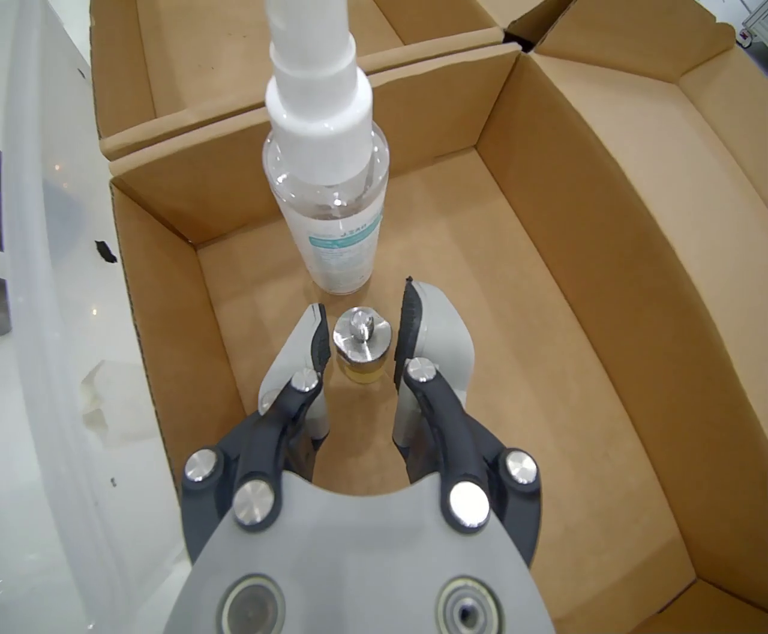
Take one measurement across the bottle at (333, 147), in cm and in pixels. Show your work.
True size: about 3.7 cm
Opposite edges: (264, 147), (387, 147)
Apparent size = 387 - 264 = 123 px
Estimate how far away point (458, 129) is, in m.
0.175
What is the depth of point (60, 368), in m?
0.163
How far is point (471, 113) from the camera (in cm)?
16.8
